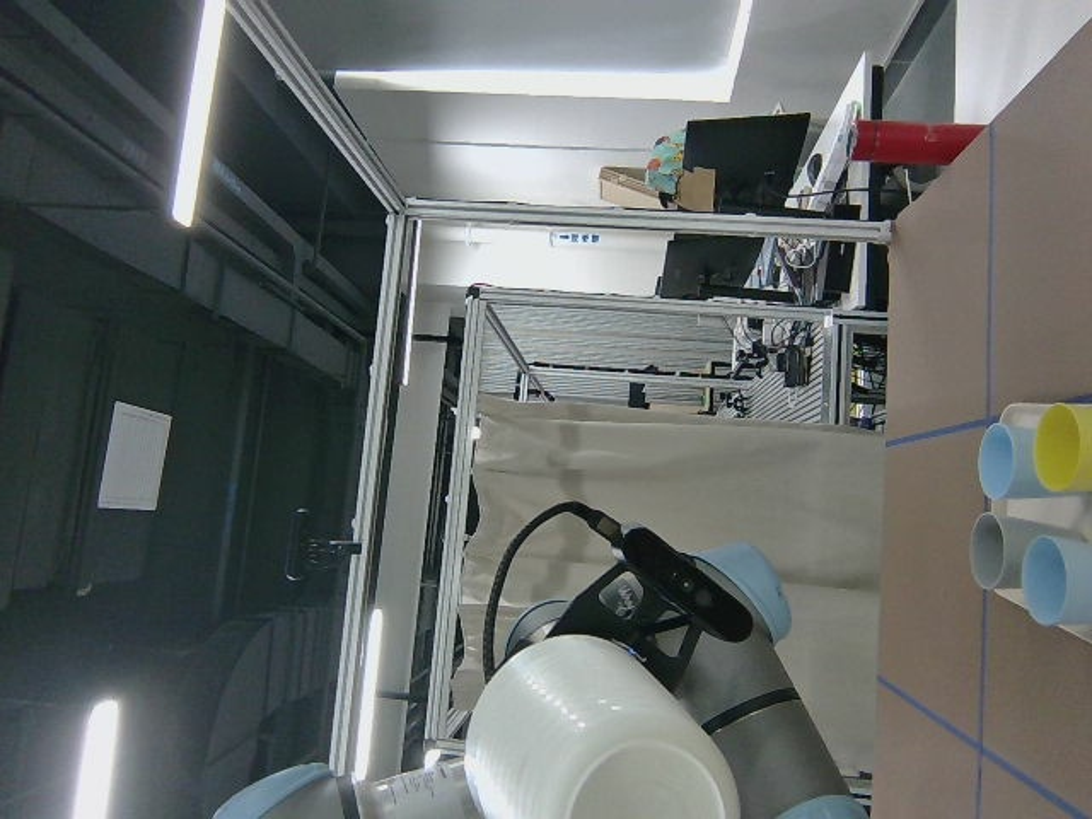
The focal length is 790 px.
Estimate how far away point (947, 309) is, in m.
1.148
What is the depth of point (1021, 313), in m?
0.925
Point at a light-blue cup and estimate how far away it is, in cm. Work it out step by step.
Pixel: (1055, 562)
Edge pixels: (1057, 536), (1057, 623)
Size in pixels = 623 - 536 = 87 px
Real size ~ 7.2 cm
Depth = focal length * real size / size in pixels = 790 * 7.2 / 87 = 65.4 cm
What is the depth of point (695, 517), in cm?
193.9
